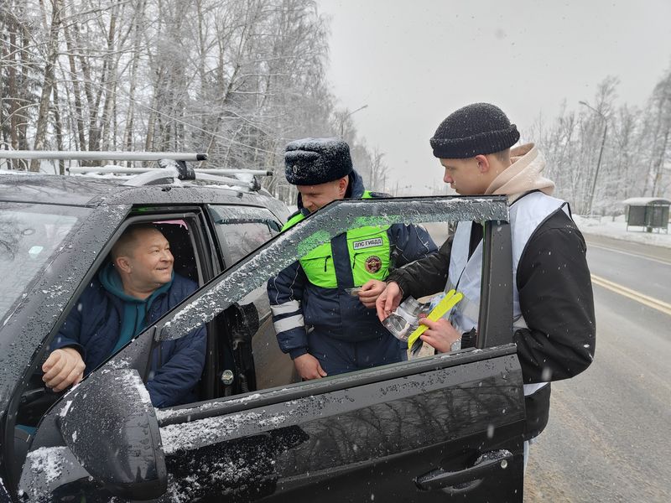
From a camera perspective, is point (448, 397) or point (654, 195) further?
point (654, 195)

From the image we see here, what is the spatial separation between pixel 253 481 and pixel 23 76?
13.8 meters

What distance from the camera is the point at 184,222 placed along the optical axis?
2.03 m

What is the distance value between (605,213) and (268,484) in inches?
2448

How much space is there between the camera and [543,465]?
277 centimetres

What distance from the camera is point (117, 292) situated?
177cm

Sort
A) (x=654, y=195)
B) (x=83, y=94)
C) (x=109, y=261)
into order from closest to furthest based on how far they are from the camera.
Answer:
(x=109, y=261)
(x=83, y=94)
(x=654, y=195)

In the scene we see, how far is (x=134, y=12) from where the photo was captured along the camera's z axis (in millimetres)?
12000

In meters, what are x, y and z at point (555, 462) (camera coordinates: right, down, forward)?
(1.43, 1.37, 2.81)

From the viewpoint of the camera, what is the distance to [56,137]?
15.3m

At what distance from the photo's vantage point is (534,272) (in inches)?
52.4

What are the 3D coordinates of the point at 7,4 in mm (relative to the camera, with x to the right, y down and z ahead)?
(-6161, -4635, 8117)

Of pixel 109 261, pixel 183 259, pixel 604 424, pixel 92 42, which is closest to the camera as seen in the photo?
pixel 109 261

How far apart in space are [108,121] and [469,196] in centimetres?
1541

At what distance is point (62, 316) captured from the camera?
1194mm

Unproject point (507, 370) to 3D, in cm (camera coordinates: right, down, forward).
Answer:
(51, 36, 129)

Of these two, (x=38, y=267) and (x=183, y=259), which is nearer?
(x=38, y=267)

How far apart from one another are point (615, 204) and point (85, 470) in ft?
193

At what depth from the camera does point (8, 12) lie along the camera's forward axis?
796cm

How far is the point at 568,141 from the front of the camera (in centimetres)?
5534

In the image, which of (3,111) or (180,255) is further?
(3,111)

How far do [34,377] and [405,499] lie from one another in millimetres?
1094

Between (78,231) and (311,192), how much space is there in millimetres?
1013
